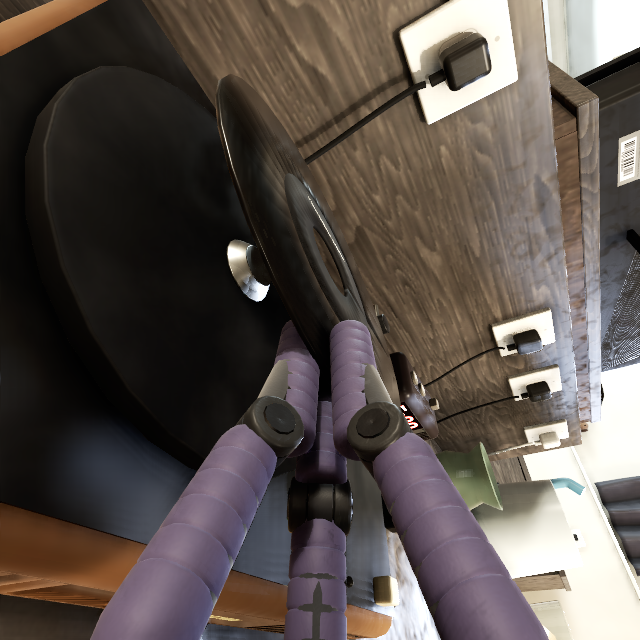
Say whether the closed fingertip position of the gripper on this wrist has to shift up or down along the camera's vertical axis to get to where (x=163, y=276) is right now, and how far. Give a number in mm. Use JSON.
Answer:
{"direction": "up", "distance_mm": 30}

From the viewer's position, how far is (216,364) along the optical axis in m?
0.155

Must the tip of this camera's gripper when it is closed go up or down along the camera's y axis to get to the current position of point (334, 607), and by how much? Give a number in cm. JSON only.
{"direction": "down", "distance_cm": 4.9}

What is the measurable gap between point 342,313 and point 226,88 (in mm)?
94

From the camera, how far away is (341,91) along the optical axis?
1.203 ft

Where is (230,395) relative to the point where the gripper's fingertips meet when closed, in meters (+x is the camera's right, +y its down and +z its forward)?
(-0.037, 0.016, 0.027)

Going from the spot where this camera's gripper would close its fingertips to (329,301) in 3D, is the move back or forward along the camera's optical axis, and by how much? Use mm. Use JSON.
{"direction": "forward", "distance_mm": 25}

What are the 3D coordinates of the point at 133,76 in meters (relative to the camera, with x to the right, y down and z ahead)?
(-0.079, -0.104, 0.168)

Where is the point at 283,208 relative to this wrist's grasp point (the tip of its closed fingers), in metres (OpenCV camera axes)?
(-0.015, -0.056, 0.016)

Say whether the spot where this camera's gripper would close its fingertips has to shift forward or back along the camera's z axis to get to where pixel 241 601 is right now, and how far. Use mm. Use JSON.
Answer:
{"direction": "forward", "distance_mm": 21}

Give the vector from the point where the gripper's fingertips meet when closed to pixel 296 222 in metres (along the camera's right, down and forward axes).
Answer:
(-0.011, -0.053, 0.026)

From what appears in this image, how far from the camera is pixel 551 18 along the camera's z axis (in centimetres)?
319.2

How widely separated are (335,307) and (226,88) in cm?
8.8

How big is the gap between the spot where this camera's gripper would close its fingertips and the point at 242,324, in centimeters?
6.6

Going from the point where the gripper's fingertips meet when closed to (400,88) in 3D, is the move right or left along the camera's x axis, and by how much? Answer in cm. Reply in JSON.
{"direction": "right", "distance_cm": 7.3}

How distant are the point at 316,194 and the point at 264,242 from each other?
0.441ft

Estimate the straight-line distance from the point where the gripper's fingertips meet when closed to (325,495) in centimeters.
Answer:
4.2

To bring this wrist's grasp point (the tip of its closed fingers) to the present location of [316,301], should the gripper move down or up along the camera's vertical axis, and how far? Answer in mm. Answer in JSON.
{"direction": "up", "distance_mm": 21}

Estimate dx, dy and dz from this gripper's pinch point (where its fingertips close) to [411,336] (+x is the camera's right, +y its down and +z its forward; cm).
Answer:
(14.5, 1.2, 50.0)

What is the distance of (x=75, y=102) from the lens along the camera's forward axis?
13.2cm
